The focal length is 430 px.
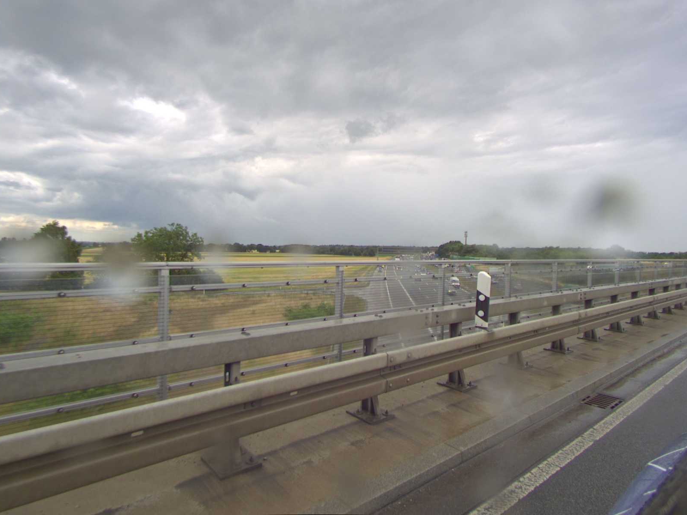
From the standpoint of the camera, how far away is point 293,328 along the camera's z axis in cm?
4446

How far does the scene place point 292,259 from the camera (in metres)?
4.30

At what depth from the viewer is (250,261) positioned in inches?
156

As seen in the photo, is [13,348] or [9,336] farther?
[9,336]

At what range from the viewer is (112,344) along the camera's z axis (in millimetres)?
42166

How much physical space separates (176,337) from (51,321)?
2251 centimetres

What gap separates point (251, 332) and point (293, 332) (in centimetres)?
429

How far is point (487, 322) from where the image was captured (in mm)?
7043

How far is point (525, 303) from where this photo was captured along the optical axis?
215 inches

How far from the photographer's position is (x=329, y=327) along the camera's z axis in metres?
45.8

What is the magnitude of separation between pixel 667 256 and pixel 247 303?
213 feet

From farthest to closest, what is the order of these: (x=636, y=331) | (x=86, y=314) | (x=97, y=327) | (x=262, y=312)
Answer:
(x=262, y=312) → (x=86, y=314) → (x=97, y=327) → (x=636, y=331)

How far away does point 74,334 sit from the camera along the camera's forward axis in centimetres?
4678

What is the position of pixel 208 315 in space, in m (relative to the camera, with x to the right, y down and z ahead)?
(-19.16, 7.94, 59.39)

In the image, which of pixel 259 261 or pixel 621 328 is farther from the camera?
pixel 621 328

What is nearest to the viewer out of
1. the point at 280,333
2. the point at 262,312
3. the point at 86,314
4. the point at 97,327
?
the point at 280,333

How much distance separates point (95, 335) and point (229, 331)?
15.0m

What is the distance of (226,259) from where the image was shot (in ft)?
12.6

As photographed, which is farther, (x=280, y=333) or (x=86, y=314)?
(x=86, y=314)

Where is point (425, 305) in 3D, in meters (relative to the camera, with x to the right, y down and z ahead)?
(1.10, 0.62, 5.85)

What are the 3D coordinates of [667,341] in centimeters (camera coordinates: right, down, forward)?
(529, 132, 730)

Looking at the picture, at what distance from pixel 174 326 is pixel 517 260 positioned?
49.4m

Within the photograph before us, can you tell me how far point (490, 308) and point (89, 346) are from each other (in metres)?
47.8
